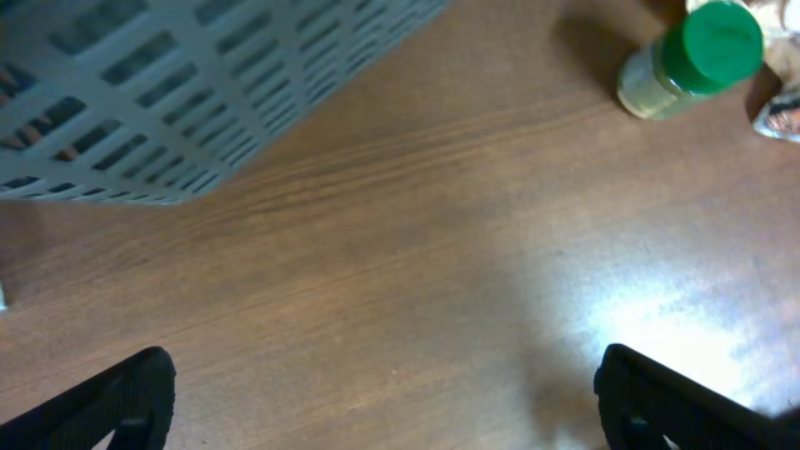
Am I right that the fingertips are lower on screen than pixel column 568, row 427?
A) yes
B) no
B
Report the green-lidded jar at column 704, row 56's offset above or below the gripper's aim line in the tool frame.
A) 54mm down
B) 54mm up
B
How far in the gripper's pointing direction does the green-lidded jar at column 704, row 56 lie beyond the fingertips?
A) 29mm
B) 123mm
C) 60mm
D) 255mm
D
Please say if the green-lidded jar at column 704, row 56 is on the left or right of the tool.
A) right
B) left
A
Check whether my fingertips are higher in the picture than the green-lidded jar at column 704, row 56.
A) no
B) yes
A
